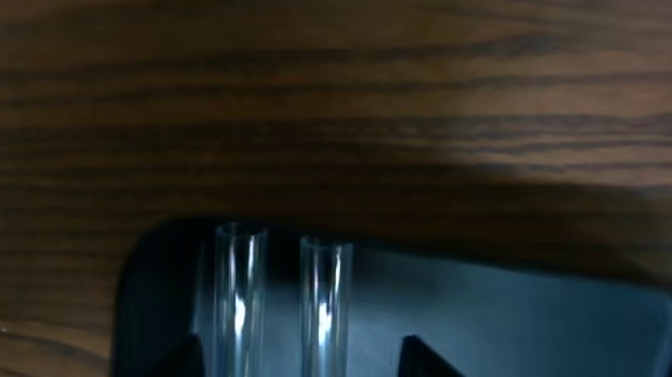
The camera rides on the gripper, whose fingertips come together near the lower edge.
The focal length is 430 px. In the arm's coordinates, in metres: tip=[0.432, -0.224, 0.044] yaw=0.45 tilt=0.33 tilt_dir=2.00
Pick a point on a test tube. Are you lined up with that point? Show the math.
Test tube: at (326, 255)
Spot straight below the gripper: (301, 289)
Error right in the image ≈ 0.008 m
Error up in the image ≈ 0.013 m
Image right, in the arm's axes = (cos(yaw), sin(yaw)) = (cos(0.45), sin(0.45)) = (0.900, 0.435)
Image up, in the arm's axes = (-sin(yaw), cos(yaw)) = (-0.435, 0.900)
Move = error right * image right + error up * image up = 0.008 * (0.900, 0.435) + 0.013 * (-0.435, 0.900) = (0.002, 0.015) m
Goal = tip + move = (0.432, -0.224) + (0.002, 0.015) = (0.434, -0.209) m
Length of the move = sqrt(0.002^2 + 0.015^2) = 0.015 m
Lined up (within 0.02 m)? 0.015 < 0.02, so yes
